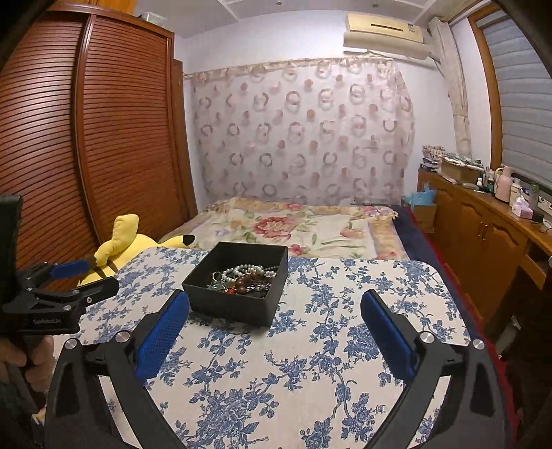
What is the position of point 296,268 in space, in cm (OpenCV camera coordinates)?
(3.9, 6.6, 38.8)

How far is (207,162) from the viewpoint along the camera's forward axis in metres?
2.23

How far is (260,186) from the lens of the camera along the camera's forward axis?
2232mm

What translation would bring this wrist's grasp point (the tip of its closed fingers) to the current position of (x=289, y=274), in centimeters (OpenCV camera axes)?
(2.5, 3.7, 24.4)

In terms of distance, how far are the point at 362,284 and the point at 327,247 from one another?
0.67 metres

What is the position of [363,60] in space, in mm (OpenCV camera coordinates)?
(865, -1687, 1430)

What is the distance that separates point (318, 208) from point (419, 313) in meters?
1.24

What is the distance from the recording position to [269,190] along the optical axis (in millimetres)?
2235

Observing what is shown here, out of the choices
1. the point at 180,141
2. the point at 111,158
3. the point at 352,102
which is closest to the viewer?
the point at 111,158

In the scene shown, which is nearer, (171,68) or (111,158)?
(111,158)

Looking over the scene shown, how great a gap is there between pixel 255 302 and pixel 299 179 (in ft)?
6.54

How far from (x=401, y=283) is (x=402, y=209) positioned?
4.132 ft

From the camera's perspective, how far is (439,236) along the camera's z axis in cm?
139.7

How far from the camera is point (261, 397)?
178 millimetres

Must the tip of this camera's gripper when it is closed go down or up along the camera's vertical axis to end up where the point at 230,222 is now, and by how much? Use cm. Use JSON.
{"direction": "up", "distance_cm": 9.9}

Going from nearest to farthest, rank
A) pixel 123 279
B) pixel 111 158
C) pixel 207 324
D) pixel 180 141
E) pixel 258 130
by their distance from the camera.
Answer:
pixel 207 324, pixel 123 279, pixel 111 158, pixel 180 141, pixel 258 130

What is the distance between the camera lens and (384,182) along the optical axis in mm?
1912

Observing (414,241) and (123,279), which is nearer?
(123,279)

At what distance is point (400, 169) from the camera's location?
180.9 cm

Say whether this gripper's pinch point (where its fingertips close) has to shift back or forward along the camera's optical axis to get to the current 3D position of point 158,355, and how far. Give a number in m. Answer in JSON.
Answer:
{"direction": "back", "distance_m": 0.060}

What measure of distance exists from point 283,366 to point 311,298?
126 mm

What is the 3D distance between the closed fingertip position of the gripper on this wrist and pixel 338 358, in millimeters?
159

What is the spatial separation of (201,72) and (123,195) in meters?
1.84

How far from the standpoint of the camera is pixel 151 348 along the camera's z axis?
0.07 m

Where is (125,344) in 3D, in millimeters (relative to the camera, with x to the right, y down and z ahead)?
(-56, 42, 56)

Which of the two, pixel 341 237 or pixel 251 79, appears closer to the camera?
pixel 341 237

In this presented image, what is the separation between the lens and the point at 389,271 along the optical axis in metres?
0.35
